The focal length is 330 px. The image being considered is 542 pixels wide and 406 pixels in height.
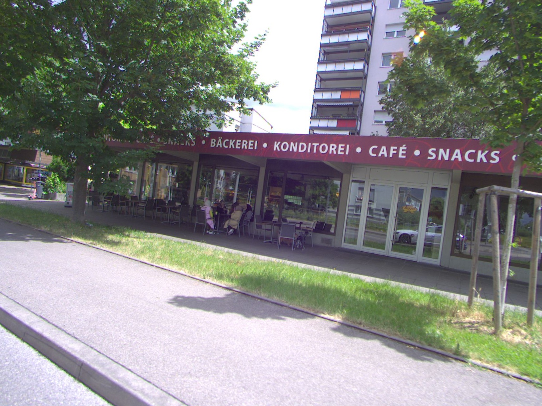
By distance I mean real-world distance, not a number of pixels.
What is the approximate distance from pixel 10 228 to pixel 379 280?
30.6ft

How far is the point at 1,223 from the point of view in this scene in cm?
950

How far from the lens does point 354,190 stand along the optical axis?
12948 mm

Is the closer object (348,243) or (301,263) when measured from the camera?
(301,263)

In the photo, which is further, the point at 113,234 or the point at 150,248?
the point at 113,234

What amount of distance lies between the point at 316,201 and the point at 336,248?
7.14m

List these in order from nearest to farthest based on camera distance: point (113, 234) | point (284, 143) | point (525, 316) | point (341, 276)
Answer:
point (525, 316), point (341, 276), point (113, 234), point (284, 143)

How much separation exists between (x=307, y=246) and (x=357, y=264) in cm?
278

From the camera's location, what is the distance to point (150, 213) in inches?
673

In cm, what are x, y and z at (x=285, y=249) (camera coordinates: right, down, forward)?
(52, 153, 1137)

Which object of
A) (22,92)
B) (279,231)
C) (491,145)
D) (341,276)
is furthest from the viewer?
(279,231)

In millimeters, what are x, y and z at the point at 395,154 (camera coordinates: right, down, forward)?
(3334, -1244, 8857)

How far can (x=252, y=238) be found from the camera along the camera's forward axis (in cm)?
1305

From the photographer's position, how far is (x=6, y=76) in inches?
298

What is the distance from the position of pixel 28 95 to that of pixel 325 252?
29.1ft

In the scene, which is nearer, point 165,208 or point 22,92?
point 22,92

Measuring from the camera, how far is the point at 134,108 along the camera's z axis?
424 inches

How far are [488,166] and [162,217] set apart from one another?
13.9 meters

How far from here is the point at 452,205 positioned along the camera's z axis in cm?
1056

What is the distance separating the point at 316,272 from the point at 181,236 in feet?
19.6

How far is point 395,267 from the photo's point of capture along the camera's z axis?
9.80 meters

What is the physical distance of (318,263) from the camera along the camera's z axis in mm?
9299

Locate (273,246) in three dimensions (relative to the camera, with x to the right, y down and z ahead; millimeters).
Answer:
(107, 1471, 11557)
